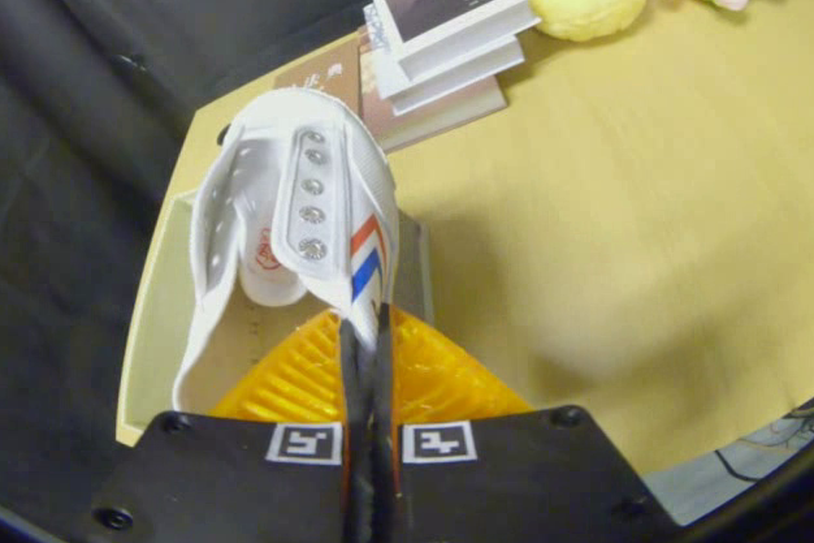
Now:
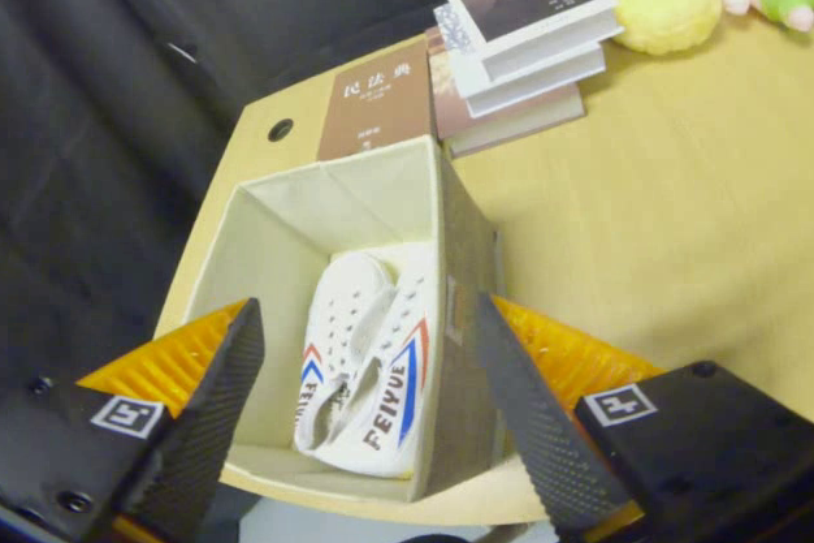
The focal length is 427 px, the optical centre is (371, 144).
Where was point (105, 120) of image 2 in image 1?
[63, 136]
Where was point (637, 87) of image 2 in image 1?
[560, 76]
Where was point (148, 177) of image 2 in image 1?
[110, 189]
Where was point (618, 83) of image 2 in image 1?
[540, 73]
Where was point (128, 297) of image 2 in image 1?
[103, 305]
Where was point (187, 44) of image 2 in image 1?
[136, 55]
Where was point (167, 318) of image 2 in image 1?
[136, 322]
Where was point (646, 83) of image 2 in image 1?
[570, 72]
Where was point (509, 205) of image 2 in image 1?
[434, 199]
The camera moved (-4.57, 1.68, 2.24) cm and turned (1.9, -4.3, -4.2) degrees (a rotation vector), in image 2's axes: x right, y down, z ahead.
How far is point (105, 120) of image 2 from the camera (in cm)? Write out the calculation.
Match in image 1: (63, 136)
Lens distortion: too large to triangulate
Estimated depth ≈ 78.7 cm
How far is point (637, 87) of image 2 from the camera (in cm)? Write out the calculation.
Match in image 1: (560, 76)
Lens distortion: too large to triangulate
Estimated depth ≈ 42.3 cm
